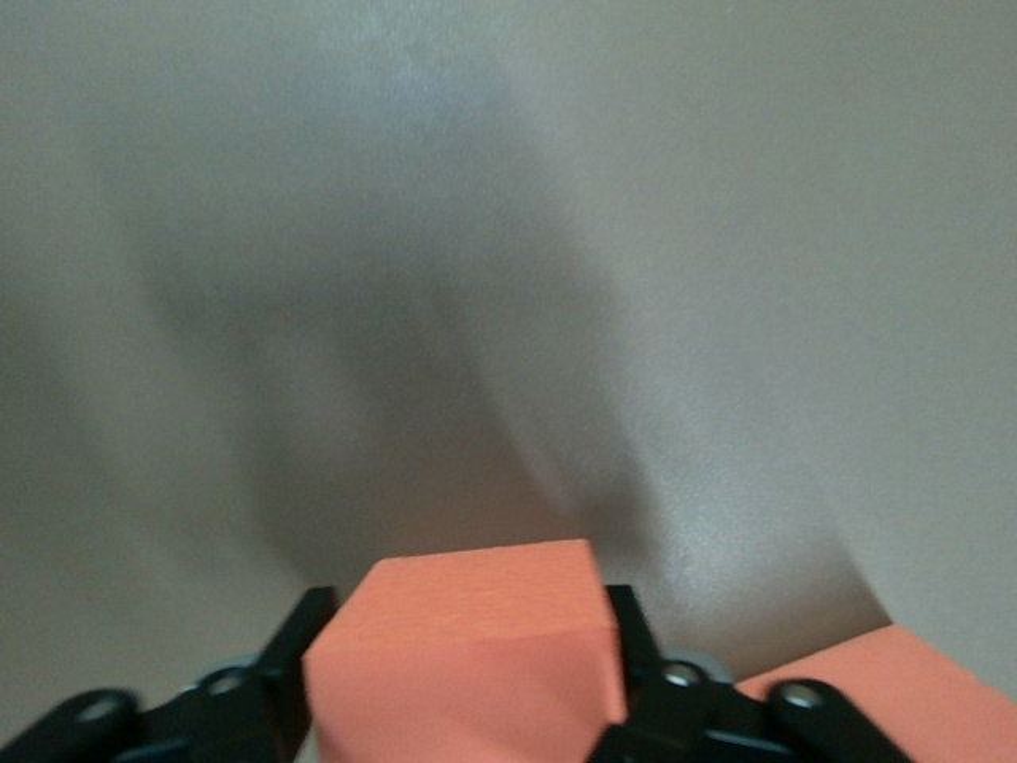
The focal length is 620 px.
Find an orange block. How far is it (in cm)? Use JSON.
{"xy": [464, 655], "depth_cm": 11.2}
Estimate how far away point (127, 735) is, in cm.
10.1
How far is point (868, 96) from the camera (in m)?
0.17
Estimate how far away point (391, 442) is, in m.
0.17
